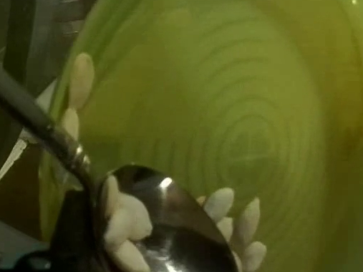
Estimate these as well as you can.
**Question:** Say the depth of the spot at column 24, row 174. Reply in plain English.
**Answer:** The spot at column 24, row 174 lies at roughly 104.7 centimetres from the camera.

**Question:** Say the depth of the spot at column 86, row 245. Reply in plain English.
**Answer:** The spot at column 86, row 245 lies at roughly 14.5 centimetres from the camera.

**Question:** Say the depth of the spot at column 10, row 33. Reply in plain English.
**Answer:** The spot at column 10, row 33 lies at roughly 37.3 centimetres from the camera.

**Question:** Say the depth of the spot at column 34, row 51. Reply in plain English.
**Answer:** The spot at column 34, row 51 lies at roughly 37.8 centimetres from the camera.

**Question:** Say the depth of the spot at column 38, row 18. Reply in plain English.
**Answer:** The spot at column 38, row 18 lies at roughly 35.9 centimetres from the camera.

